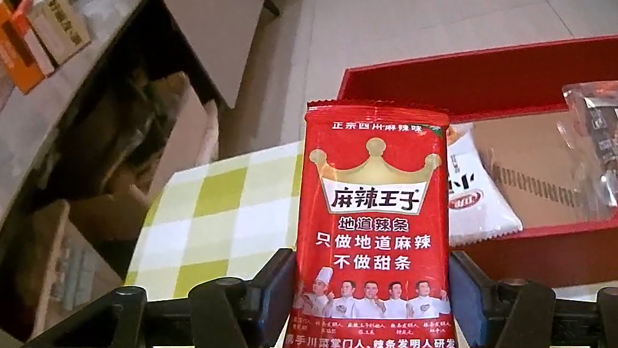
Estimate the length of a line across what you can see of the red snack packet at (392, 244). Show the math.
Real size ≈ 5.0 cm
Opposite edges: (297, 248), (447, 243)
Size in pixels = √((447 - 297)² + (248 - 243)²) = 150 px
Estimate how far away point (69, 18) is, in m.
0.482
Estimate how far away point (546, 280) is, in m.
0.271
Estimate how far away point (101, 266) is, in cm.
50.5
